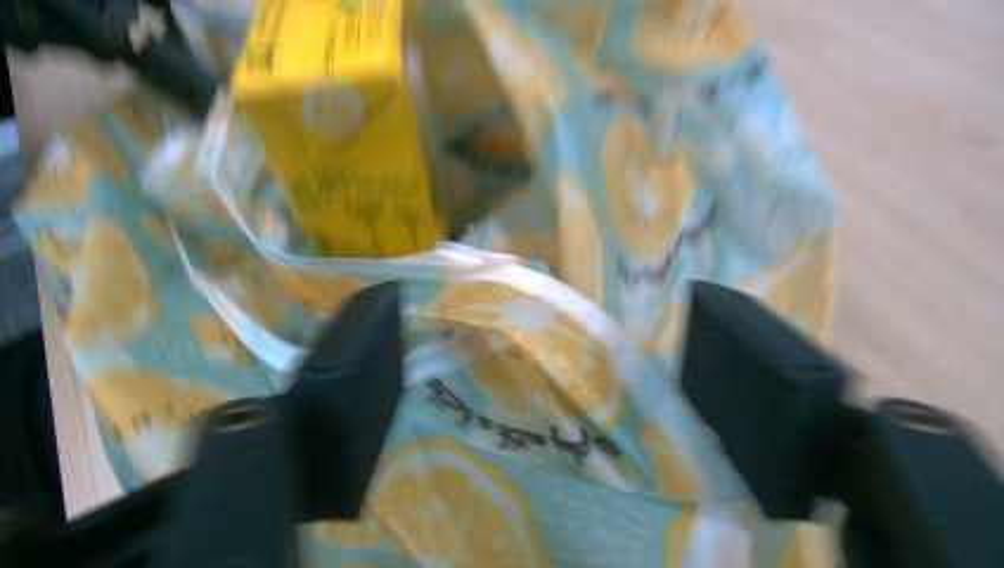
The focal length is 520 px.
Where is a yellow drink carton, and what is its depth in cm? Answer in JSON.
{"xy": [318, 81], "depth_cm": 11.9}
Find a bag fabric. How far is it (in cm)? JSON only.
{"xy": [555, 467], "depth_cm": 15.9}
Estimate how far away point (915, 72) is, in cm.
28.5
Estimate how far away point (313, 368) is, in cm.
7.1
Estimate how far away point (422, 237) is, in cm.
16.6
